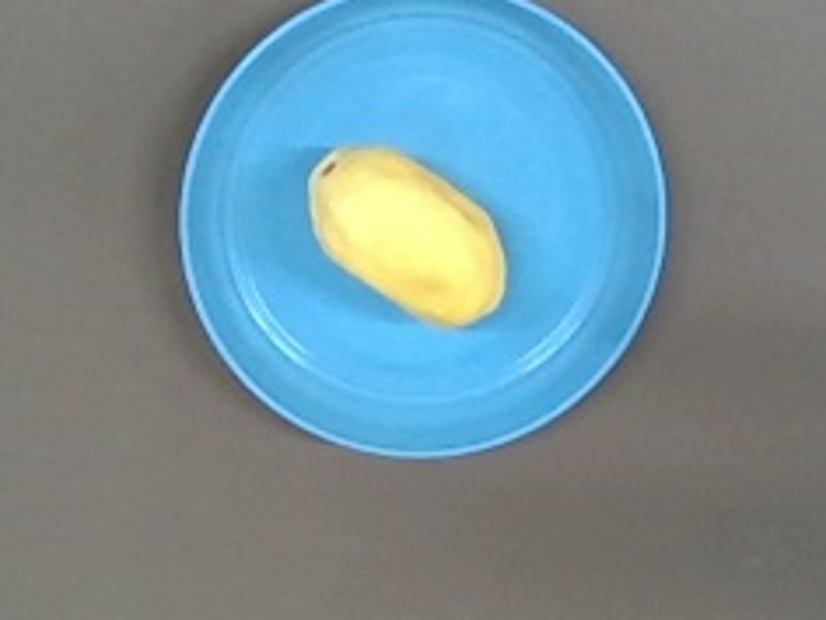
If the arm's fingers were set just wide enough for the plate at 446,71, would they be too narrow for the yellow potato?
(A) yes
(B) no
-> (B) no
Compared with the plate at 446,71, is the yellow potato the object that calls for a wider grip from the robot hand?
(A) yes
(B) no
-> (B) no
